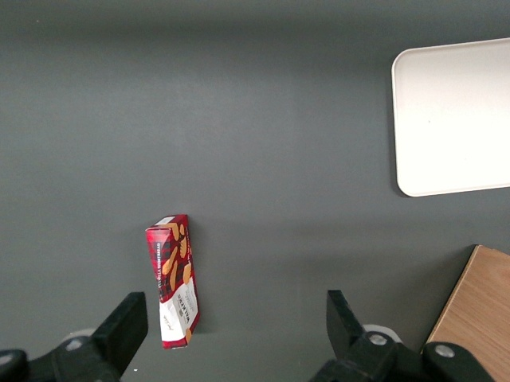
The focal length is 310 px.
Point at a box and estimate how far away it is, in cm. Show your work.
Location: (169, 243)
Endpoints: (165, 217), (182, 346)
Span in the image = sqrt((182 - 165)^2 + (346 - 217)^2) = 130 px
Physical span: about 21.9 cm
Distance from the camera = focal length * physical span / span in the image = 310 * 21.9 / 130 = 52.2 cm
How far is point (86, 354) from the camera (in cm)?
9.8
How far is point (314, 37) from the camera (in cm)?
54.8
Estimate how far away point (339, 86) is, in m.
0.560
